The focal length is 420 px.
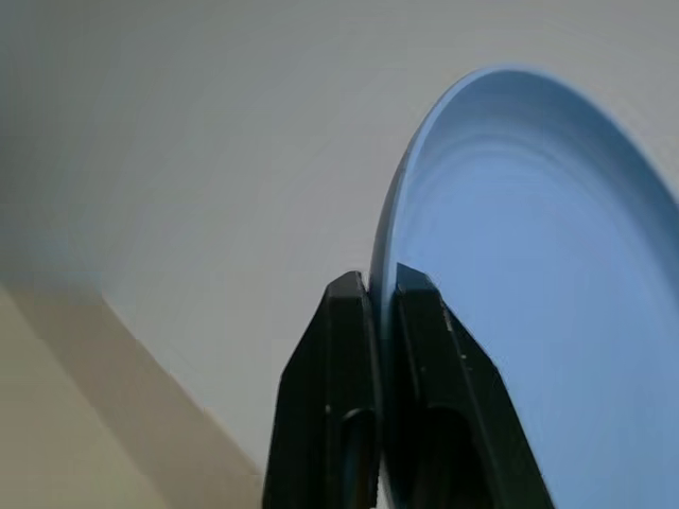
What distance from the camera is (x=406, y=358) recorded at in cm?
6.9

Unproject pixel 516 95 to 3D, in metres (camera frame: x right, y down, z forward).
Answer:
(0.065, -0.056, 0.148)

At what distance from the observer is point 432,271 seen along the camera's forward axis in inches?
4.94

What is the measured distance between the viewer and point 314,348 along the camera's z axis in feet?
0.229

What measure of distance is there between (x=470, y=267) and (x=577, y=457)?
7.1cm

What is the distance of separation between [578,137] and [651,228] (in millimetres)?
57

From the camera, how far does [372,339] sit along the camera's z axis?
6.9 cm

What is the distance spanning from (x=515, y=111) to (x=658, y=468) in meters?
0.131

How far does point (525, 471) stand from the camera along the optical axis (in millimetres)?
57

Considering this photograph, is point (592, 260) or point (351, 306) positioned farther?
point (592, 260)

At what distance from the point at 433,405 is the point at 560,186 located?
13.6cm

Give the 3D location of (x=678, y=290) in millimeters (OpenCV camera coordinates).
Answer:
(148, 15, 178)

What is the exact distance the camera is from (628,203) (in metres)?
0.182

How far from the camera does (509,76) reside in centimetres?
14.1

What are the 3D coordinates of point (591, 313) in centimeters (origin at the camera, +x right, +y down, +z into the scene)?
(9.9, 2.3, 16.0)

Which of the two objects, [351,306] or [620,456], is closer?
[351,306]

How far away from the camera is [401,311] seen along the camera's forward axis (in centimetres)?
7.5

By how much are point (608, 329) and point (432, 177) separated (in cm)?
9.8

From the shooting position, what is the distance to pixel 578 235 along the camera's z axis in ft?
0.546

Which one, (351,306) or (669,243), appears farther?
(669,243)

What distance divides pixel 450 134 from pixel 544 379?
0.283 feet
